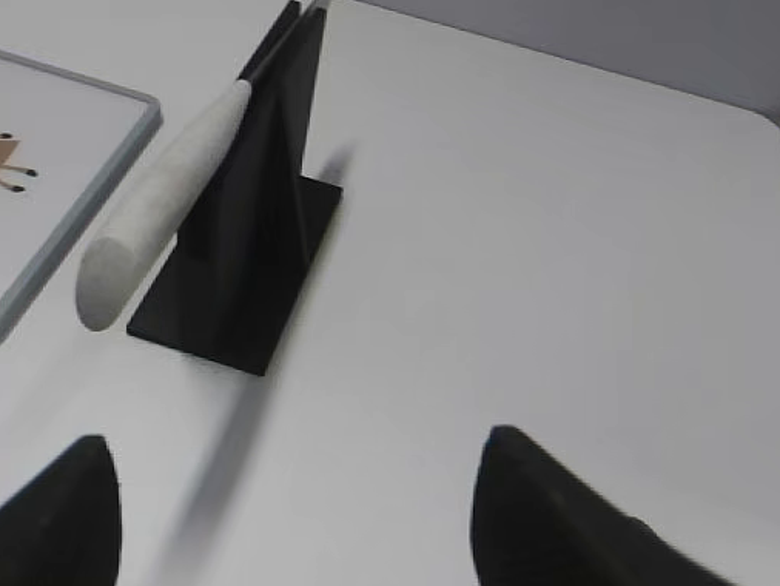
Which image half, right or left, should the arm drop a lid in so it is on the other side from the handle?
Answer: right
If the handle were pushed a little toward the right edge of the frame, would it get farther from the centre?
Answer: no
